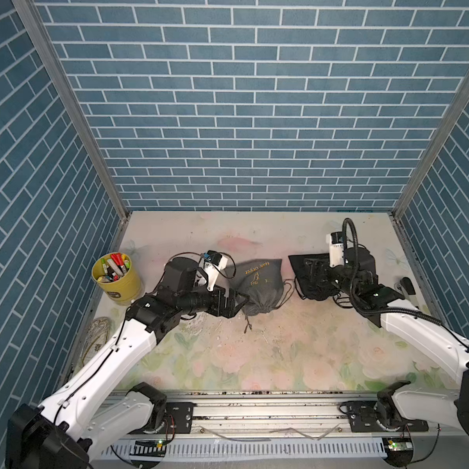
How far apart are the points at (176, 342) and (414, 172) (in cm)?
106.6
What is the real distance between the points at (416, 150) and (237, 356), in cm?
94.2
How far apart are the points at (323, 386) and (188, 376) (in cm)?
38.3
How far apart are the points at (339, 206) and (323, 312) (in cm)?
52.0
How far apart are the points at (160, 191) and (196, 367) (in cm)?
70.1
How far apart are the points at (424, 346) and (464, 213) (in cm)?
58.8
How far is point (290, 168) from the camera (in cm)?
110.3
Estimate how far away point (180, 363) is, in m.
0.851
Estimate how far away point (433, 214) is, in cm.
104.9
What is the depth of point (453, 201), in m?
0.940
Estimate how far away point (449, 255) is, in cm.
96.3
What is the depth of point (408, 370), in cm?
83.3
